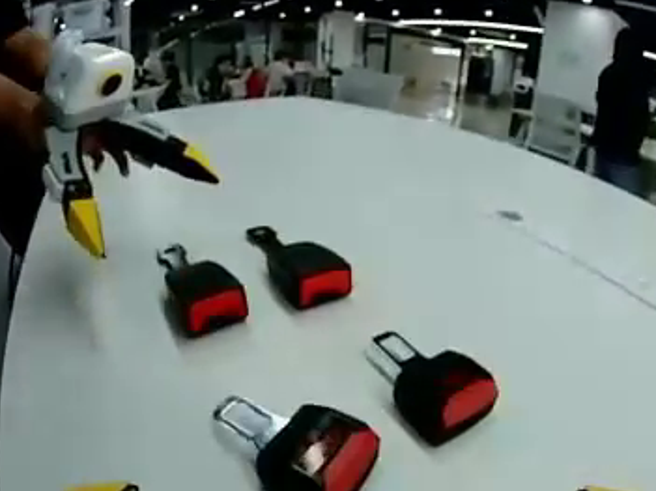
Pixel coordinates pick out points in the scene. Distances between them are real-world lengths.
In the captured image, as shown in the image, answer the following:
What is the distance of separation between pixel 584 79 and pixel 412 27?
3.06 m

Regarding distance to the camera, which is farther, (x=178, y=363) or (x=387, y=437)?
(x=178, y=363)

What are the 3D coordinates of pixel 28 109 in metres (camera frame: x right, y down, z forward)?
(-0.275, -0.138, 0.275)

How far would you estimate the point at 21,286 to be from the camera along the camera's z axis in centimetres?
33.2

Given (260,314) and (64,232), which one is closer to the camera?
(260,314)

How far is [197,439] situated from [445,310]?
21.6 cm

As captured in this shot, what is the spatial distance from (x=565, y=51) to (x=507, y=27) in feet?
3.72

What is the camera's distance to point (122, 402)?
214 mm

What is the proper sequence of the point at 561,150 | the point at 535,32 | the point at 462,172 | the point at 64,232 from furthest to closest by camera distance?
the point at 535,32 → the point at 561,150 → the point at 462,172 → the point at 64,232

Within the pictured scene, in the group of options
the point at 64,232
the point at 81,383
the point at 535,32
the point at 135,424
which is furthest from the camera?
the point at 535,32

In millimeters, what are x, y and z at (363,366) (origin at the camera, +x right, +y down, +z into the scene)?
(24, 81, 254)

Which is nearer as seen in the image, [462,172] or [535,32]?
[462,172]

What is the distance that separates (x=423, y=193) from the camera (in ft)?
1.92

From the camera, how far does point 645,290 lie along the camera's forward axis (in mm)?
362

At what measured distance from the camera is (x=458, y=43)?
17.381 ft

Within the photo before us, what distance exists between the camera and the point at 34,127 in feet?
0.92

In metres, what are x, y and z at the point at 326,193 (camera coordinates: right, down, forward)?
(-0.003, -0.075, 0.561)

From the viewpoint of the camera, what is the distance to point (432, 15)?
5446 millimetres

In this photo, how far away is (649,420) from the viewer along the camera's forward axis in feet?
0.64

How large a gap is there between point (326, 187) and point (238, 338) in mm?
347

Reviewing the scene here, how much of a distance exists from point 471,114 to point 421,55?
128.5cm

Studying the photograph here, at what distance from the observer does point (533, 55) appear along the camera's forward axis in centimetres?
441.0

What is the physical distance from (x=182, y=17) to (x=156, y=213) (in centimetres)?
662.4
